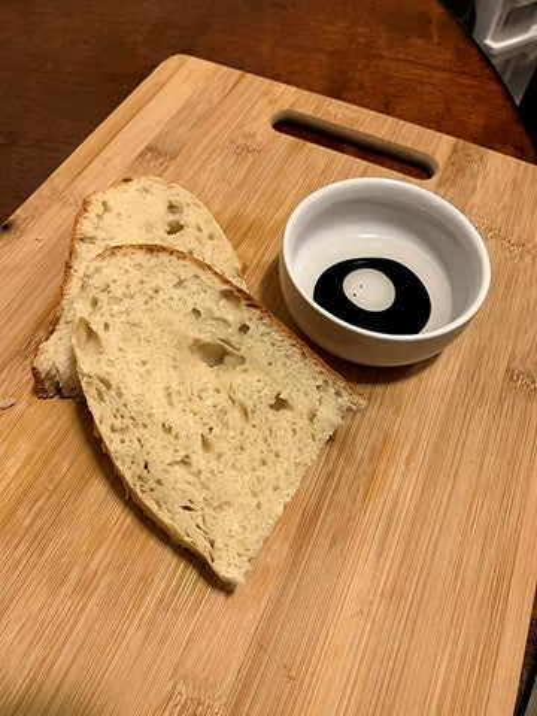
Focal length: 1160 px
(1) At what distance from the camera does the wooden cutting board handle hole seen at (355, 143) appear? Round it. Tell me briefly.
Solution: Estimated at 22 inches.
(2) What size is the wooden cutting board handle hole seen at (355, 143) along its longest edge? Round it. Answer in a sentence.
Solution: I'd say 3 inches.
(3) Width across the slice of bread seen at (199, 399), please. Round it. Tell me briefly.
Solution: Approximately 3 inches.
